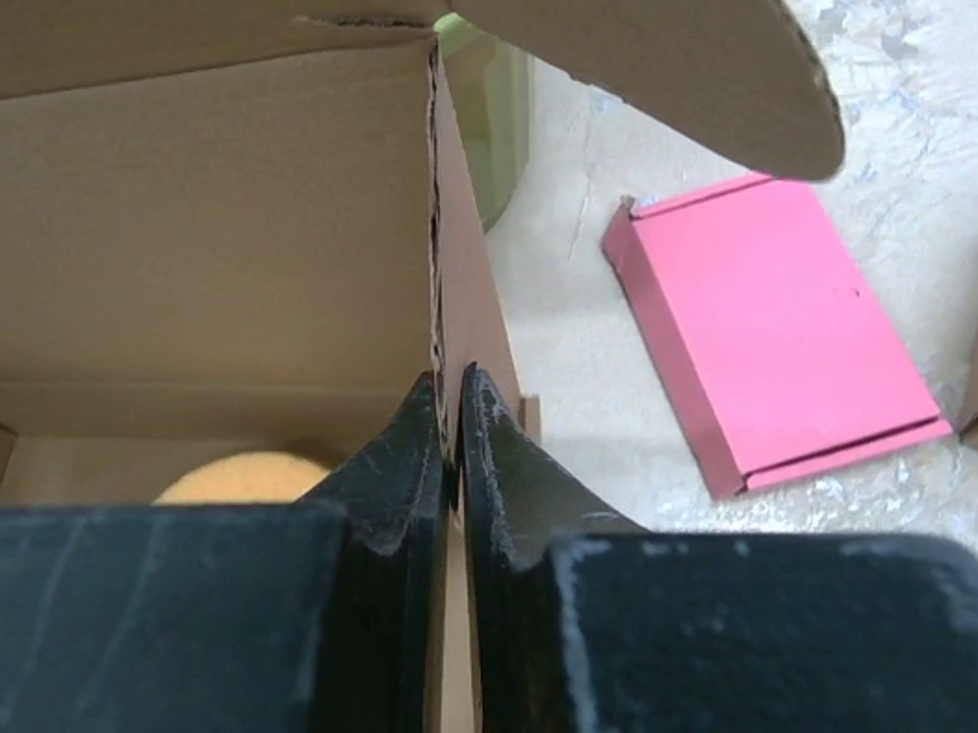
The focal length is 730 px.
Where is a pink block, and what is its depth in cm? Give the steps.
Position in the image: (789, 375)
Edge pixels: (711, 188), (833, 466)
Size in pixels = sqrt((833 - 711)^2 + (466 - 188)^2) = 304 px
Actual size: about 12.8 cm
Depth = focal length * actual size / size in pixels = 730 * 12.8 / 304 = 30.7 cm
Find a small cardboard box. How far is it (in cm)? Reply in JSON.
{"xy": [167, 232], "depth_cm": 17.4}
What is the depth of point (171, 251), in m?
0.183
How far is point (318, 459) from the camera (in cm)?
32.6
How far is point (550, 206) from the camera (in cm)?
36.4
